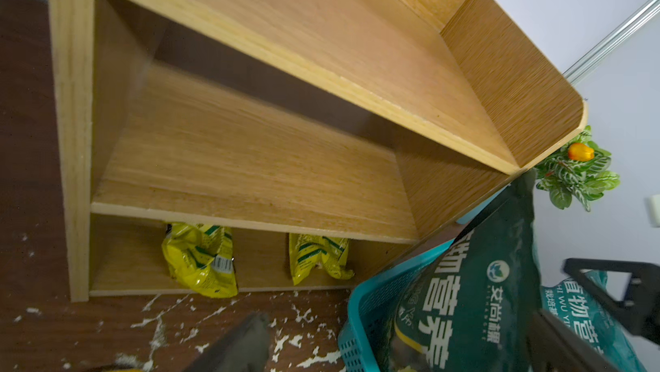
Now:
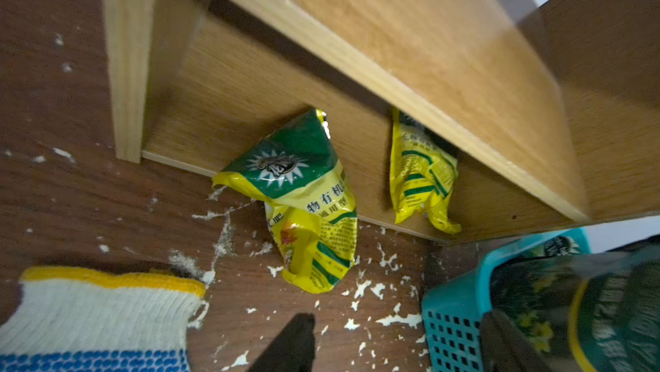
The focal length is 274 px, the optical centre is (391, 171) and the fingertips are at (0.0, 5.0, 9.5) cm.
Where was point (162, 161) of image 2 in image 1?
[104, 294]
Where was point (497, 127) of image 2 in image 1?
[307, 212]
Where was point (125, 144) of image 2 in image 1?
[77, 290]
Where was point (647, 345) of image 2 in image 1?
[412, 309]
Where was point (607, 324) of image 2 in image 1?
[403, 305]
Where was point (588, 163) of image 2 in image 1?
[415, 202]
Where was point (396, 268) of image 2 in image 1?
[312, 320]
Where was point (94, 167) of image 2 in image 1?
[56, 313]
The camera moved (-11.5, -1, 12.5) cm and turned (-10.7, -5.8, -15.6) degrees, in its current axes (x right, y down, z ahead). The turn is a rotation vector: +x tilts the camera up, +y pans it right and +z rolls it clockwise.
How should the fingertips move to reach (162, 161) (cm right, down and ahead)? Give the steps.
Same point in image 1: (104, 294)
Lens distortion: small
Corrected for the turn = (104, 294) rotated by (10.7, 5.8, 15.6) degrees = (153, 163)
Disparity in x = 153 - 162 = -9 px, too small to triangulate
Depth by eye: about 17.6 cm
Right of the camera = (x - centre x) * depth / focal length = (162 - 391) * 17.6 / 274 = -14.7 cm
Down from the camera = (y - centre y) * depth / focal length = (161 - 171) * 17.6 / 274 = -0.6 cm
From the fingertips = (right, down, depth) - fingertips = (-14.7, -0.6, 17.6) - (0.0, 5.0, 9.5) = (-14.7, -5.6, 8.1) cm
Between the fingers? no
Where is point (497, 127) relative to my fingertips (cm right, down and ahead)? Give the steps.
Same point in image 1: (307, 212)
Lens distortion: small
Corrected for the turn = (307, 212) rotated by (10.7, 5.8, 15.6) degrees = (336, 141)
Disparity in x = 336 - 497 = -161 px
Pixels from centre = 336 - 391 = -55 px
Depth = (focal length * move right - pixels from centre * move ahead) / disparity = (274 * (-11.5) - (-55) * 12.5) / (-161) = (-3151 - (-687.5)) / (-161) = -2463.5 / (-161) = 15.3 cm
Right of the camera: about 5.9 cm
Down from the camera: about -2.3 cm
From the fingertips = (right, down, depth) - fingertips = (5.9, -2.3, 15.3) - (0.0, 5.0, 9.5) = (5.9, -7.3, 5.8) cm
Between the fingers? no
